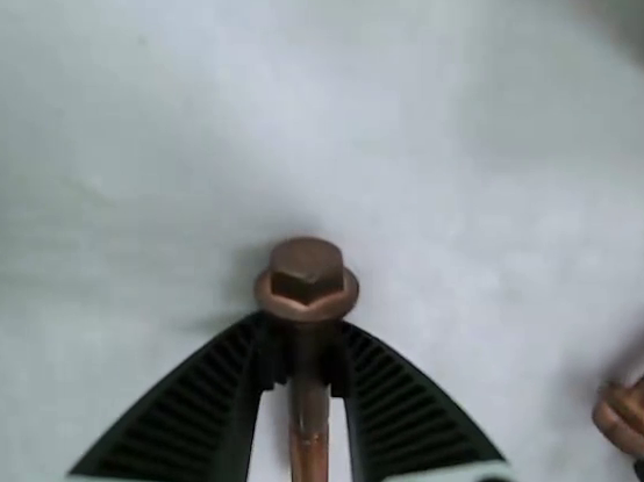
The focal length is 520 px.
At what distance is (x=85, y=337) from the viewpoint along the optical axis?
0.466ft

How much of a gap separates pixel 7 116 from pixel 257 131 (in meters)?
0.055

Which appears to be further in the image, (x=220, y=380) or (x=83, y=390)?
(x=83, y=390)

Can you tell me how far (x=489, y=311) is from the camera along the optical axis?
0.143 meters

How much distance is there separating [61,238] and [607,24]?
134mm

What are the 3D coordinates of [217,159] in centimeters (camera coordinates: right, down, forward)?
(-2.4, -1.9, 12.1)

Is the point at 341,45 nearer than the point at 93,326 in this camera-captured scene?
Yes

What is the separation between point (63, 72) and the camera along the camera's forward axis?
113 mm

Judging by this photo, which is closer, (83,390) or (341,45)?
(341,45)

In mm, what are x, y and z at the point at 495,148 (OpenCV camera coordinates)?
(41, -22, 123)

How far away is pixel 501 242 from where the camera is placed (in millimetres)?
134

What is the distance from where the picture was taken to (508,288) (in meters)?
0.140

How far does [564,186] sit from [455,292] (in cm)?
3.8

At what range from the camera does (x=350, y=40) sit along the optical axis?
0.370ft

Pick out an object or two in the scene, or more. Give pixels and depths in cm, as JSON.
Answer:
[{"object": "copper hex-head bolt", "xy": [305, 318], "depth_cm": 11.9}]

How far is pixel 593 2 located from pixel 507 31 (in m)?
0.018

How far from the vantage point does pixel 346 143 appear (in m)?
0.121

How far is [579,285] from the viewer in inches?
5.51
